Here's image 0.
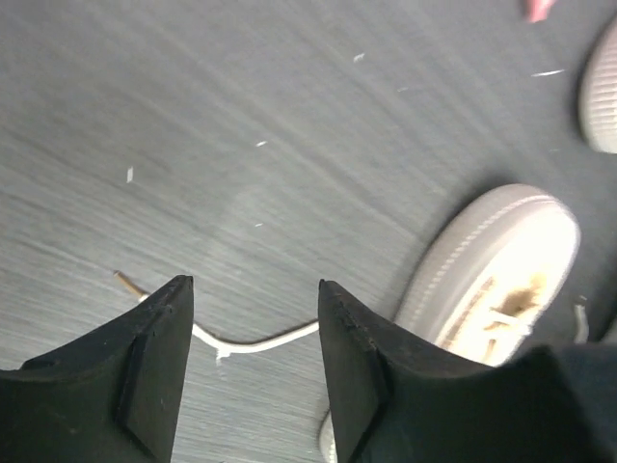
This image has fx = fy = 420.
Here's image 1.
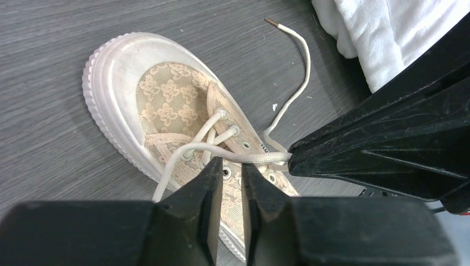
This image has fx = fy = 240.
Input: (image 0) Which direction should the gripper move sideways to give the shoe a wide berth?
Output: Left
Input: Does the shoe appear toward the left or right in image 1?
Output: Left
